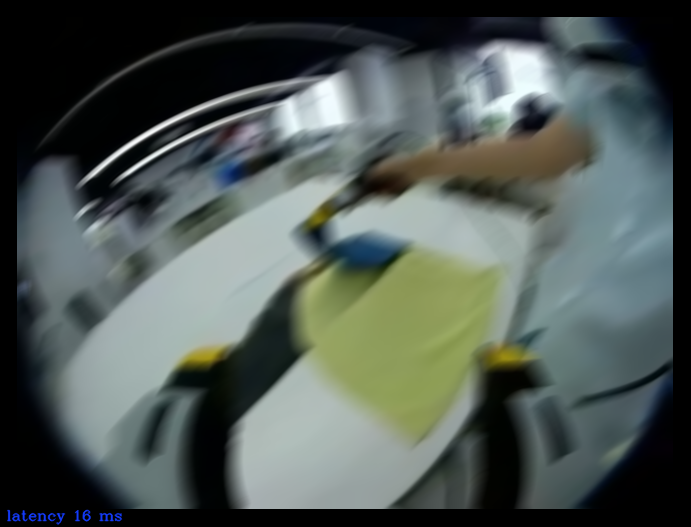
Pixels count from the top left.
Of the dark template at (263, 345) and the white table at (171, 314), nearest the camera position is the dark template.
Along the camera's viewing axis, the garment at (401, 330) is 34.6 centimeters out.
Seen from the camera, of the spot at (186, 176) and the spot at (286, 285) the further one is the spot at (186, 176).
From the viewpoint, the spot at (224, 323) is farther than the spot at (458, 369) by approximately 16.3 centimeters.
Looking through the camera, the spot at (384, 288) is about 43.3 centimeters away.
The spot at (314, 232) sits 37.1 centimeters from the camera.
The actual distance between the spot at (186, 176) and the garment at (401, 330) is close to 588.2 centimeters.
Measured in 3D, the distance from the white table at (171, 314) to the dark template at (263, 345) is 40.7 centimeters.
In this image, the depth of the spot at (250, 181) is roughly 210.0 centimeters.
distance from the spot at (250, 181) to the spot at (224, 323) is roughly 211.1 centimeters
